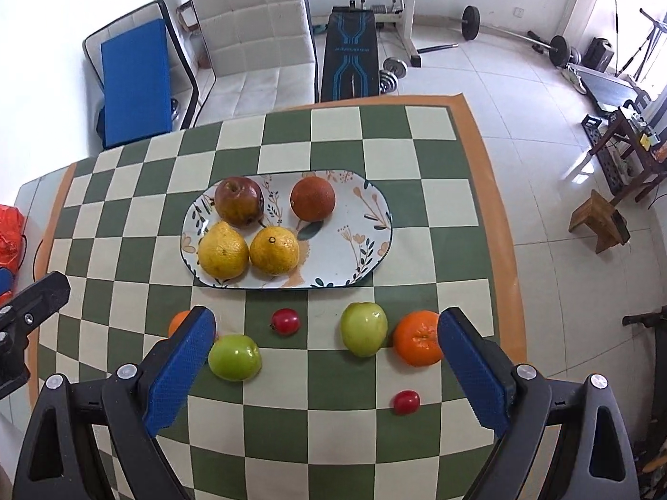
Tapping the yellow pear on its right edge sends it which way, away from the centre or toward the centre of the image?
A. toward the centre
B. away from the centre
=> B. away from the centre
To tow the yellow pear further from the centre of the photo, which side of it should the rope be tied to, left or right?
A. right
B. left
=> B. left
